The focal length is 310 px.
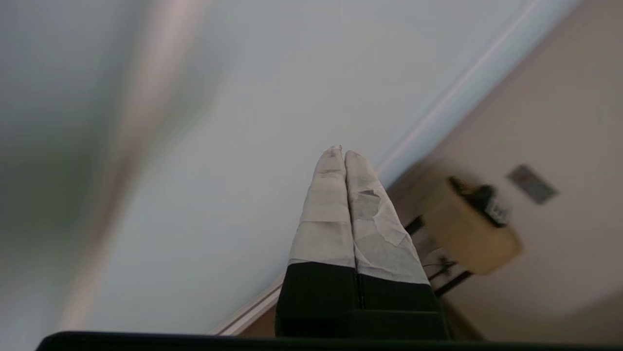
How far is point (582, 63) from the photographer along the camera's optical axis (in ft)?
3.738

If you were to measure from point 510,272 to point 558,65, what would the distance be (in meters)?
0.885

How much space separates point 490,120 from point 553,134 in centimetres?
23.0

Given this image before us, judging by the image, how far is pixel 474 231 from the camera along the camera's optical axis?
115.0 centimetres

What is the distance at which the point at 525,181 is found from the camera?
1.307 metres

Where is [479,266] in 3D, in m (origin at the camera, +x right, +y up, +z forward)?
(0.628, -0.342, 1.179)

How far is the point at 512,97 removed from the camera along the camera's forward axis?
1.280 metres

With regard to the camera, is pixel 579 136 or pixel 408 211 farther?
pixel 408 211

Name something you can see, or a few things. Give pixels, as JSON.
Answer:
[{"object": "door", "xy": [243, 122]}]

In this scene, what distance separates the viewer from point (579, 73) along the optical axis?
1147 millimetres

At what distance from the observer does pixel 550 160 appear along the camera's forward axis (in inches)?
49.09

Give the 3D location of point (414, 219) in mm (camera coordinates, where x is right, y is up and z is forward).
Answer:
(498, -213, 1534)

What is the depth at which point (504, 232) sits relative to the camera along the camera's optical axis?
121.3cm

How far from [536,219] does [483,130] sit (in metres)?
0.434

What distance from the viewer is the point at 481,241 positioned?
114.6 cm

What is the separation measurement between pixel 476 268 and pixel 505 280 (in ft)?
1.216

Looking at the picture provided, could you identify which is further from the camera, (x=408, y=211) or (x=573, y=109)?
(x=408, y=211)
